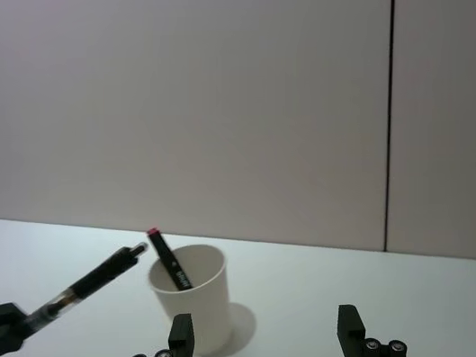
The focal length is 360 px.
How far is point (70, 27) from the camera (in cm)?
52.0
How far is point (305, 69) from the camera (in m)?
0.44
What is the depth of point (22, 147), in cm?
69.6
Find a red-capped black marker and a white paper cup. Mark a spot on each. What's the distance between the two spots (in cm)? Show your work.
Red-capped black marker: pixel (169, 259), depth: about 39.8 cm
White paper cup: pixel (194, 295), depth: about 35.6 cm
Offset in the image plane: about 4.7 cm
Depth offset = 39.8 - 35.6 = 4.2 cm
Straight-line distance = sqrt(offset in the image plane^2 + depth offset^2) = sqrt(4.7^2 + 4.2^2) = 6.3 cm
